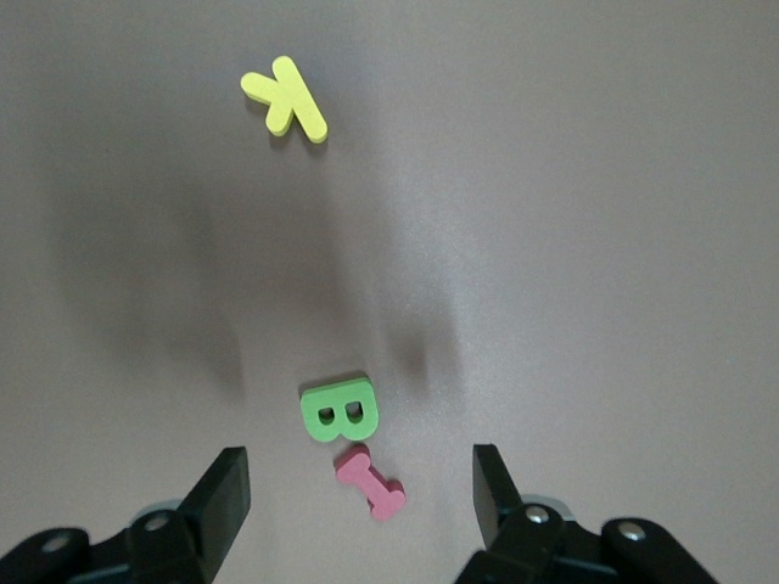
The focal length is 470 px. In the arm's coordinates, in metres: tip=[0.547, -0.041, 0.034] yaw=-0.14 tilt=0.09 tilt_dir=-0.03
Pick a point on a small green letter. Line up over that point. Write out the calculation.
Small green letter: at (338, 408)
Where the gripper would land: (358, 428)
Offset right in the image ≈ -0.008 m
Offset up in the image ≈ 0.009 m
Image right, in the arm's axes = (cos(yaw), sin(yaw)) = (cos(-0.14), sin(-0.14)) = (0.990, -0.140)
Image up, in the arm's axes = (-sin(yaw), cos(yaw)) = (0.140, 0.990)
Move = offset right · image right + offset up · image up = -0.008 · (0.990, -0.140) + 0.009 · (0.140, 0.990) = (-0.007, 0.010) m
Goal = tip + move = (0.547, -0.041) + (-0.007, 0.010) = (0.540, -0.031) m
Distance to move = √((-0.007)² + 0.010²) = 0.012 m
Lined up before moving (within 0.02 m)? 0.012 < 0.02, so yes
